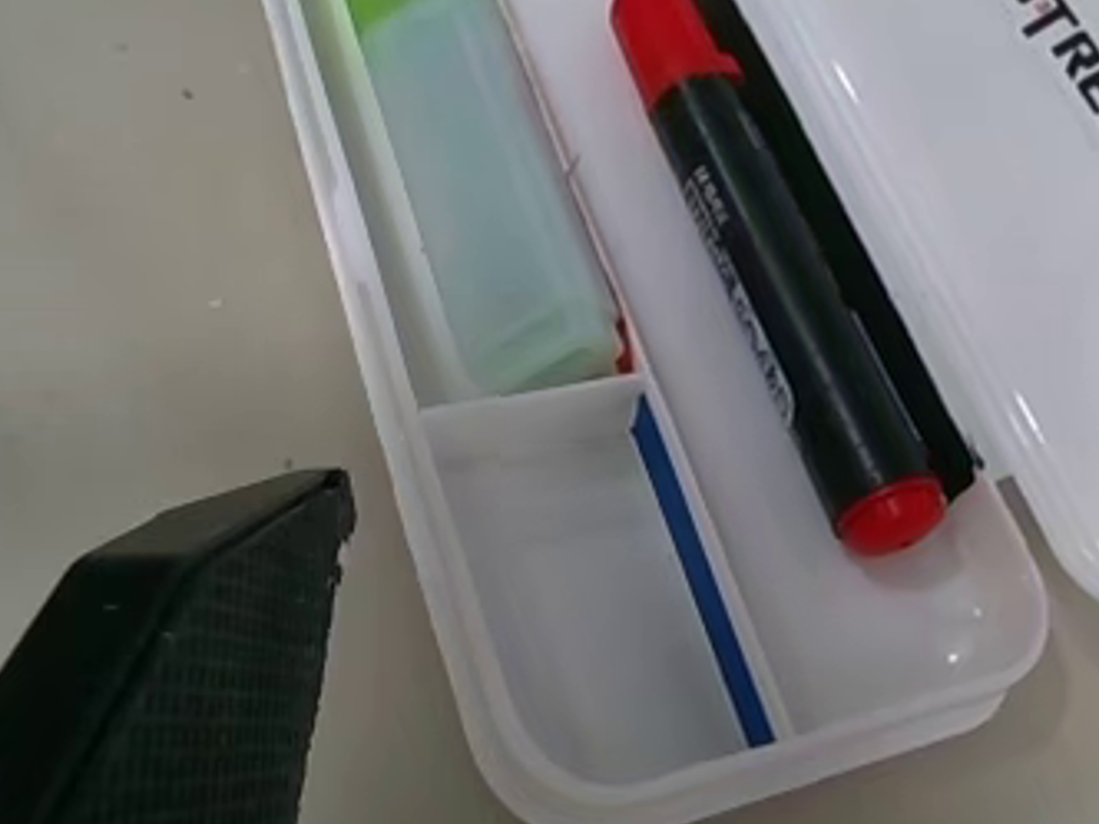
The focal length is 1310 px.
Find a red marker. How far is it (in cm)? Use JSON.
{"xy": [849, 421], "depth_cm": 19.7}
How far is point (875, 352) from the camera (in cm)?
20.5
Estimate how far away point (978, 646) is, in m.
0.20
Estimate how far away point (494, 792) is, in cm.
16.9
